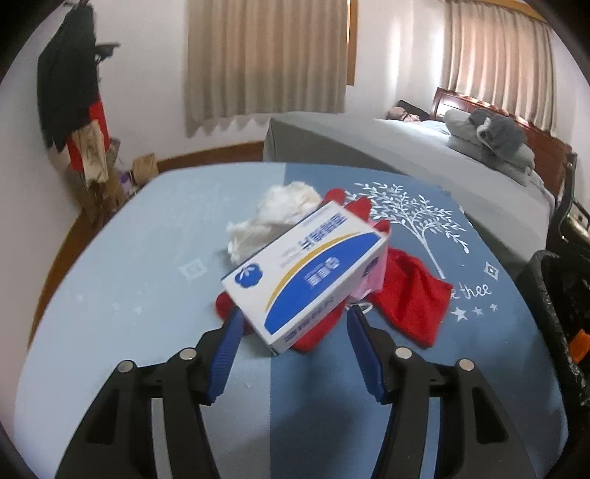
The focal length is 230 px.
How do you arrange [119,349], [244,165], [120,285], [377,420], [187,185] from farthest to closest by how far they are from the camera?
[244,165] → [187,185] → [120,285] → [119,349] → [377,420]

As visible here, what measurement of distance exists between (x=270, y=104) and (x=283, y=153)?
2.438 ft

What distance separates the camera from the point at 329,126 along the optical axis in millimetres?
1047

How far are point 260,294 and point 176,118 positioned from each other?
2.012m

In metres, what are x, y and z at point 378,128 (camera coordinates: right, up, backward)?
(0.525, 0.784, -1.209)

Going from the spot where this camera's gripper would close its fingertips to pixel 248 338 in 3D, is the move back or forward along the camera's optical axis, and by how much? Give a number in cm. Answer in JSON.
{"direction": "forward", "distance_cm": 2.0}

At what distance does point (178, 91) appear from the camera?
131.6 centimetres

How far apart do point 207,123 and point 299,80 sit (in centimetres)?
91.7

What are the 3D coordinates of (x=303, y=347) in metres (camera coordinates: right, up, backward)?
(0.005, -0.064, -0.141)

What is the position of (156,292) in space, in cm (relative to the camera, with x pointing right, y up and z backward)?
(-12.5, -3.6, -17.3)

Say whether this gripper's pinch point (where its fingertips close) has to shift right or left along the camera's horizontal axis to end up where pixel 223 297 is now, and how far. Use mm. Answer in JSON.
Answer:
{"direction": "left", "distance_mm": 55}

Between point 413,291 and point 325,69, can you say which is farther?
point 325,69

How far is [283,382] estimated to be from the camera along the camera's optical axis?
0.126m

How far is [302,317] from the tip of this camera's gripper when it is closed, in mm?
12

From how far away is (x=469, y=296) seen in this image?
0.179 metres

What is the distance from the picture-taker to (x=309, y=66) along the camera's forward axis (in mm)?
1560

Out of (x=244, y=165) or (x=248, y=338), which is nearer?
(x=248, y=338)

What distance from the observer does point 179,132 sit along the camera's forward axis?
155.7 centimetres

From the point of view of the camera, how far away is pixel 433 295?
6.64 inches

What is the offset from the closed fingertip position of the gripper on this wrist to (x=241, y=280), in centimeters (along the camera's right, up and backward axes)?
(-3.3, 1.7, -0.7)

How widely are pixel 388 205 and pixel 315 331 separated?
0.235 meters

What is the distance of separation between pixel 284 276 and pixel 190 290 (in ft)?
0.316

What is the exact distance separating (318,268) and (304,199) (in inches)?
4.48

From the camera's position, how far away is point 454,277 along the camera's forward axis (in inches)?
7.85

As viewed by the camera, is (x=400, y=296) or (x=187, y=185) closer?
(x=400, y=296)

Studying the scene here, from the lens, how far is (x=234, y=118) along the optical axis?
5.573 ft

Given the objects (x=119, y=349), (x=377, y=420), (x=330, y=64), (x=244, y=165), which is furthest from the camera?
(x=330, y=64)
